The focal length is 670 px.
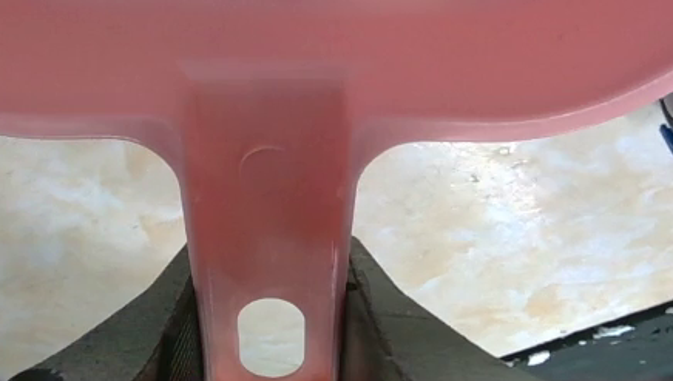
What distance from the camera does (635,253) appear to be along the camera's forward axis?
22.3 cm

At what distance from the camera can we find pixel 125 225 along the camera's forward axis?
0.20 metres

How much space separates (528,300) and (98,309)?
155 millimetres

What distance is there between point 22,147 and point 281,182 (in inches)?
3.96

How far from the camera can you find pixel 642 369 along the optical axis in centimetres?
29.0

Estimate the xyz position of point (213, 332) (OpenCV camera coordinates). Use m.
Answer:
(-0.021, 0.024, 0.115)

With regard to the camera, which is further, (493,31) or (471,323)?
(471,323)

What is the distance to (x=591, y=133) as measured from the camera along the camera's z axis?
17.7 cm

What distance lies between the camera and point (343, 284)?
11.4cm

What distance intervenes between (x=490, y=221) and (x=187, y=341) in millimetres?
133

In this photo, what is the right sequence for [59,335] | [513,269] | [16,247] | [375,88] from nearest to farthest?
[375,88]
[16,247]
[513,269]
[59,335]

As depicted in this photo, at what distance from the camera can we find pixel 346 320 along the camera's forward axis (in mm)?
108

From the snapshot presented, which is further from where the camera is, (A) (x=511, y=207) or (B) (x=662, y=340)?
(B) (x=662, y=340)

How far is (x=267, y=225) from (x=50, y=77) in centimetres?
4.0

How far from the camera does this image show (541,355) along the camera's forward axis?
0.919ft

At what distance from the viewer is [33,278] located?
0.722 feet

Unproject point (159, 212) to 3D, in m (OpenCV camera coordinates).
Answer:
(-0.052, 0.006, 0.194)

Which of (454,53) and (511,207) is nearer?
(454,53)

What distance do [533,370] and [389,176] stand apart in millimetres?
146

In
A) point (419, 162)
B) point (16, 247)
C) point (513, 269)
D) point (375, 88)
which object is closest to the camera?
point (375, 88)

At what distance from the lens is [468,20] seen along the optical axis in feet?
0.36

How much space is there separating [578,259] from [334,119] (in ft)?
0.49

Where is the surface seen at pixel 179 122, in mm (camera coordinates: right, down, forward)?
(-23, -10, 96)
